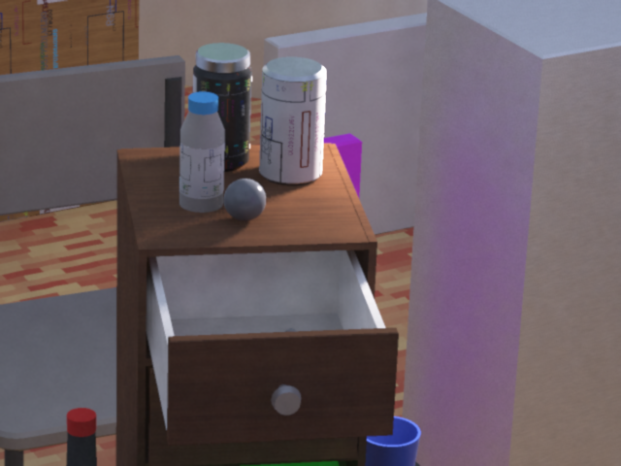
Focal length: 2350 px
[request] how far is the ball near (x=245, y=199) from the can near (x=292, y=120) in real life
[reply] Approximately 0.12 m.
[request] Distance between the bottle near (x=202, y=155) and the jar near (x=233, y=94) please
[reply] Approximately 0.11 m.
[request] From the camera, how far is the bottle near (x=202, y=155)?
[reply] Approximately 2.36 m.
